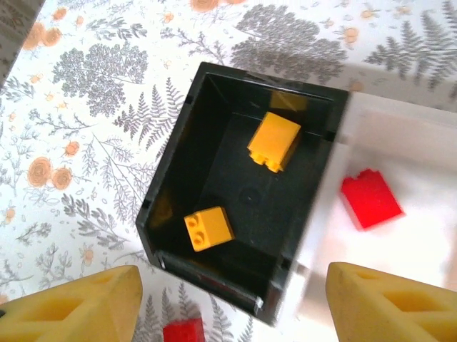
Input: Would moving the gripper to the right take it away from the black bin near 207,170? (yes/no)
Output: yes
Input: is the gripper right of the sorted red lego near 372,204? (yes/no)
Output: no
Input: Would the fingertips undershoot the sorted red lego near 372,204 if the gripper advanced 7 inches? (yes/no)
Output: no
